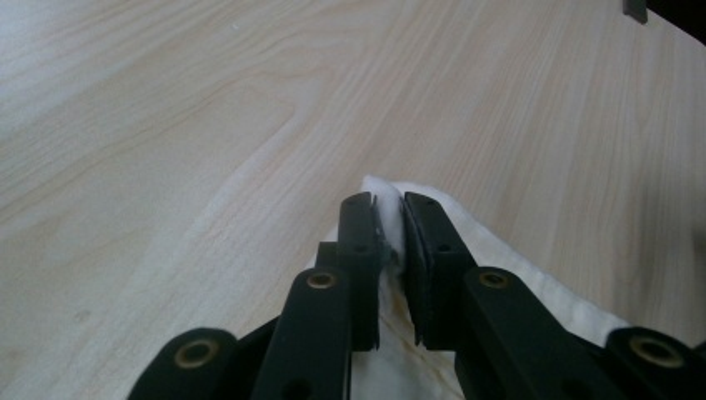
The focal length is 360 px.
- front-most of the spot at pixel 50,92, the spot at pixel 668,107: The spot at pixel 50,92.
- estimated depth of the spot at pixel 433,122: 0.172 m.
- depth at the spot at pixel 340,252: 0.078 m.
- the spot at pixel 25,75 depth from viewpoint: 0.124 m.
